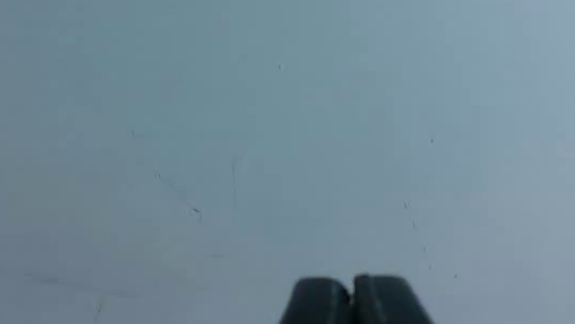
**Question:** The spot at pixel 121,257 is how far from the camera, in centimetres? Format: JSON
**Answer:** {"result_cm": 84.1}

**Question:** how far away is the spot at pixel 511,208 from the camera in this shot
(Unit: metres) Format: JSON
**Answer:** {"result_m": 0.751}

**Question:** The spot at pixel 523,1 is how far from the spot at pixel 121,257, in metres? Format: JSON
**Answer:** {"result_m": 0.396}

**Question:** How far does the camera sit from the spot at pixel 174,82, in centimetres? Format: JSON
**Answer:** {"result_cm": 78.7}

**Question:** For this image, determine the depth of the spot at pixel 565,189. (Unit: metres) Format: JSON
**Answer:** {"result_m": 0.738}

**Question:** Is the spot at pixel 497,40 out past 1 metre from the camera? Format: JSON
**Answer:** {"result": false}

